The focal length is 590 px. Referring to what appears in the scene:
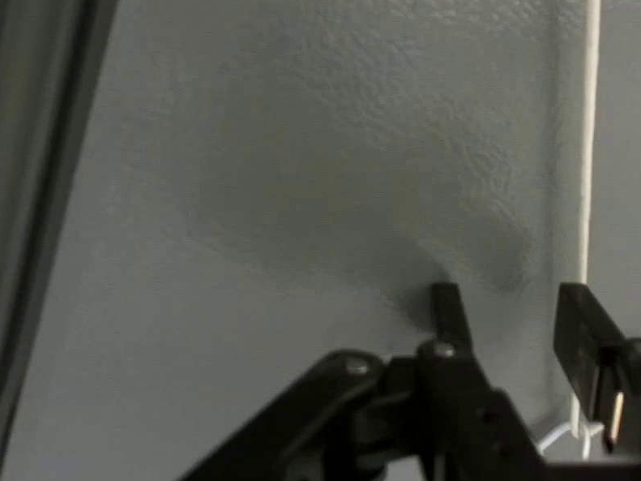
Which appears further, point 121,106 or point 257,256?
point 257,256

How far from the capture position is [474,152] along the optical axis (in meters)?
0.154

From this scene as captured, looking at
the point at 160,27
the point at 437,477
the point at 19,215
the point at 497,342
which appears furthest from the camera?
the point at 497,342

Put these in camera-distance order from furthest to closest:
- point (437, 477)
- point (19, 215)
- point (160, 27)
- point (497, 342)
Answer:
point (497, 342), point (19, 215), point (160, 27), point (437, 477)

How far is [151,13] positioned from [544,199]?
0.109m

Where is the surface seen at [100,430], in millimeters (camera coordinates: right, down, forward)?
(-60, 52, 172)

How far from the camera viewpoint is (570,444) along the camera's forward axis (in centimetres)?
20.9

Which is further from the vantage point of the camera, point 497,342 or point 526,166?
point 497,342

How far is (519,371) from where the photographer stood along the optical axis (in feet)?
0.623

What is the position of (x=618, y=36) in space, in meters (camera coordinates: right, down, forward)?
(0.077, -0.053, 0.147)

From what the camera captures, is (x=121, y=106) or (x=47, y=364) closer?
(x=121, y=106)

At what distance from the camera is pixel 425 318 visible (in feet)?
0.570

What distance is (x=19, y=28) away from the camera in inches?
5.19

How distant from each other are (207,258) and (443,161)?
0.215 feet

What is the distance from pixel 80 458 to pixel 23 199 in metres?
0.074

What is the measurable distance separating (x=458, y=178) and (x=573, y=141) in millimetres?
34

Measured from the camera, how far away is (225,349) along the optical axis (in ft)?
0.546

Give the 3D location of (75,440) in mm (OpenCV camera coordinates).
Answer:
(-66, 55, 171)

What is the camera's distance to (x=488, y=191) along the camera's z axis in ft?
0.522

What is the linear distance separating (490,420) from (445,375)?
0.065 ft

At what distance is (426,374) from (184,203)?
0.071 meters

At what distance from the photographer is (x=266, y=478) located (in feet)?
0.295

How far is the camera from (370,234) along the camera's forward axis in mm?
159
